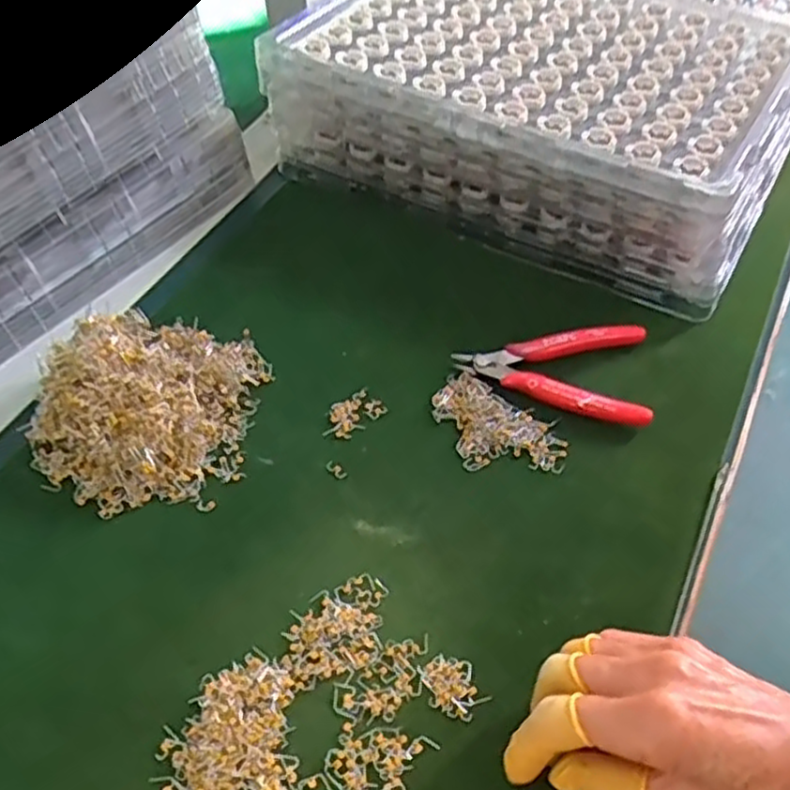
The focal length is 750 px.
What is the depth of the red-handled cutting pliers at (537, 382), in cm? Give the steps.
Opposite edges: (452, 355), (652, 418)
Physical size across the line of sight ≈ 13.4 cm
Size in pixels = √((652 - 452)² + (418 - 355)²) = 210 px
Depth = focal length · physical size / size in pixels = 750 · 13.4 / 210 = 47.9 cm
